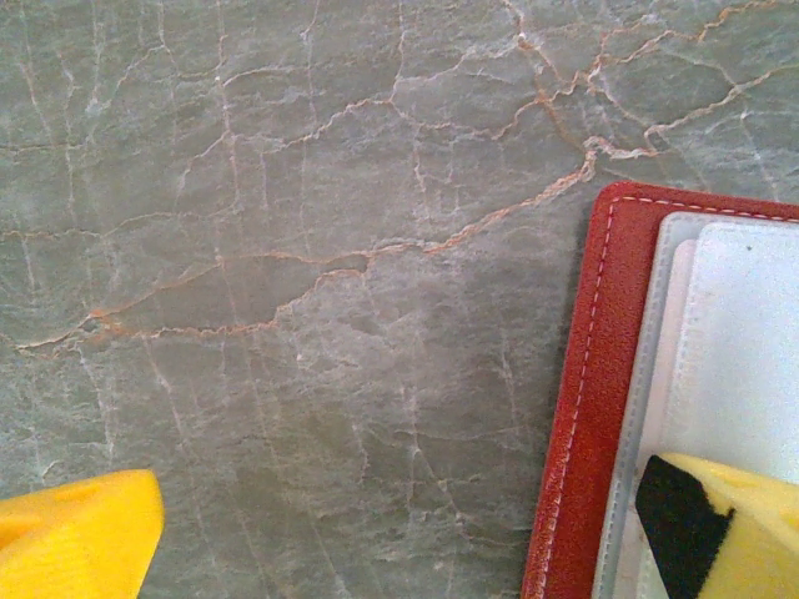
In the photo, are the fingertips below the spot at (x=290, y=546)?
No.
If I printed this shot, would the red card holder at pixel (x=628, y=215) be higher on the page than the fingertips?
Yes.
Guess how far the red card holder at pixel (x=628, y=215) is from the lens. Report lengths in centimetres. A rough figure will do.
10cm.
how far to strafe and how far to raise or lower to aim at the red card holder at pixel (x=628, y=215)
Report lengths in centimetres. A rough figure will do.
Right 5cm, then up 4cm.
